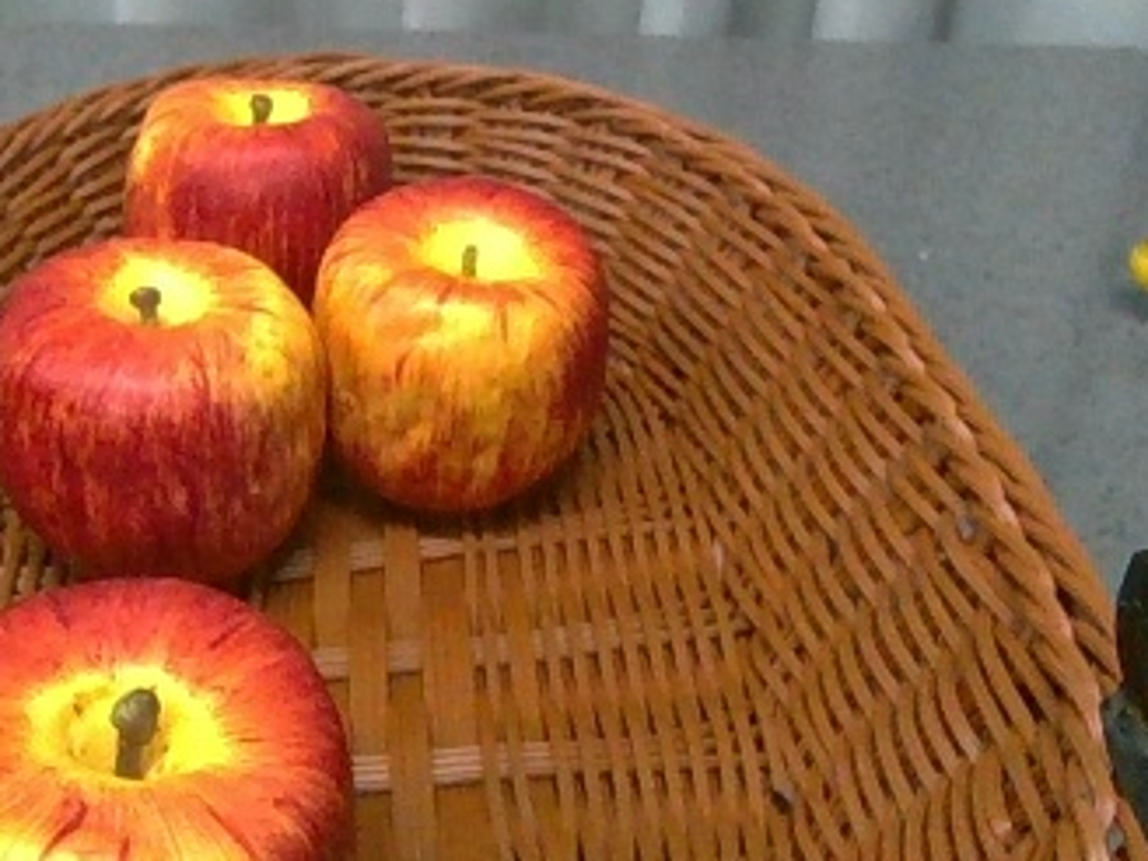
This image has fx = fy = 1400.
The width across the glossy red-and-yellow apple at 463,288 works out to 60 millimeters.
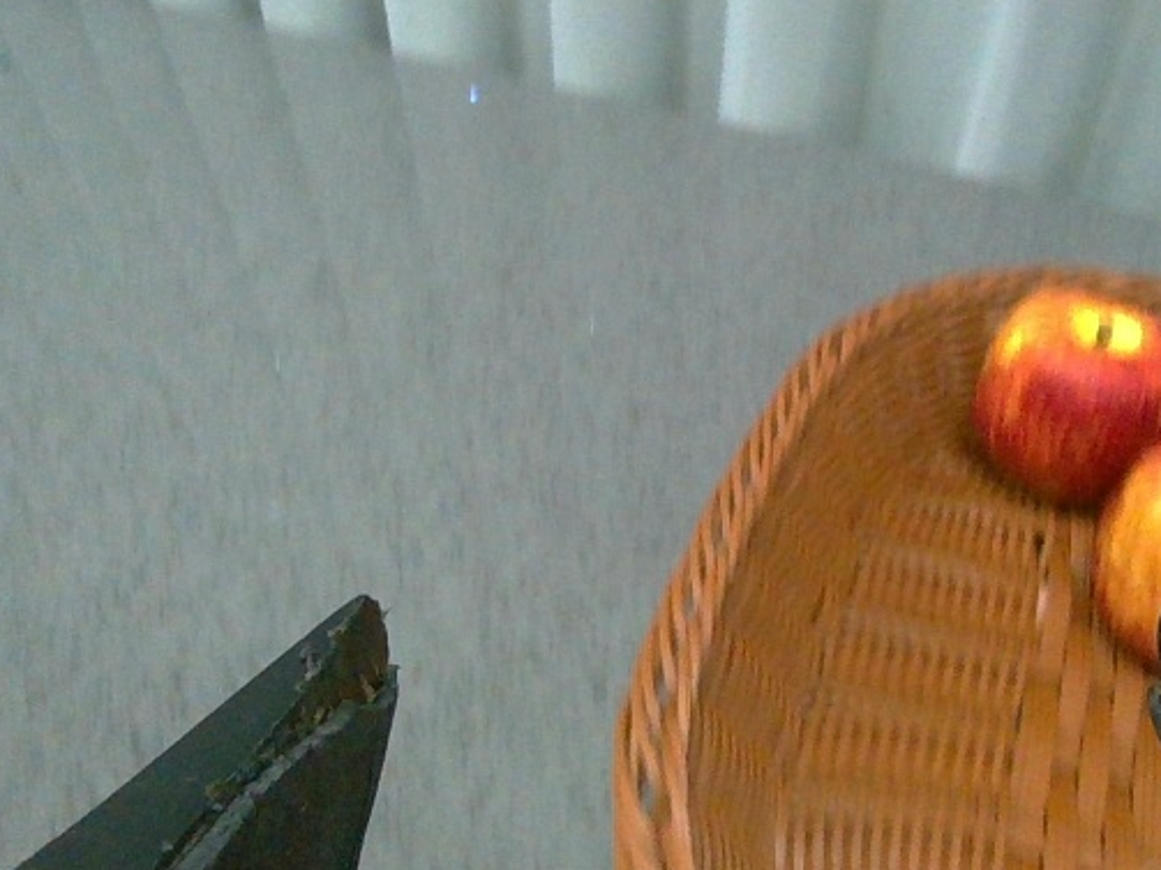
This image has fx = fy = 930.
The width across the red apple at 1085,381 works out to 61 millimeters.
